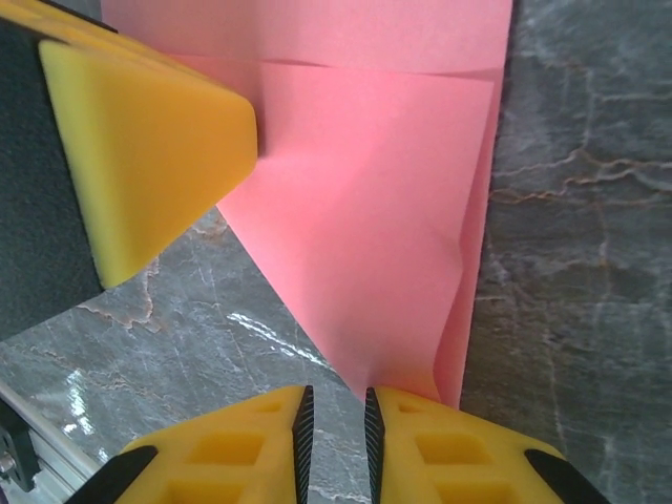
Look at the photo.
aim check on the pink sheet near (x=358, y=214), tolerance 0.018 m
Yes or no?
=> No
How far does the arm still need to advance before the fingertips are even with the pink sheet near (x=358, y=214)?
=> Close to 0.007 m.
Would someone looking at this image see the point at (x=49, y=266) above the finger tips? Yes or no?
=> Yes.
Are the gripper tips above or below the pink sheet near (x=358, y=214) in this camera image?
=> In the camera image, the gripper tips are below the pink sheet near (x=358, y=214).
